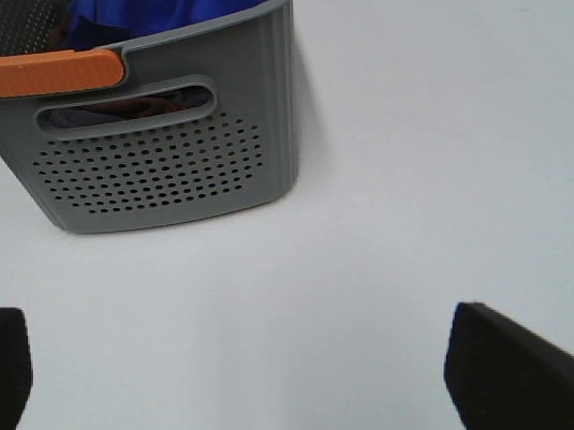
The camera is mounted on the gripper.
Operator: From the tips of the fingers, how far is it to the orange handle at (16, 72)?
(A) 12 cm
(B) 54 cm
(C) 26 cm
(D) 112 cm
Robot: (C)
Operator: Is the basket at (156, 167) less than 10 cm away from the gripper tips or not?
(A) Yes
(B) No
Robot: (B)
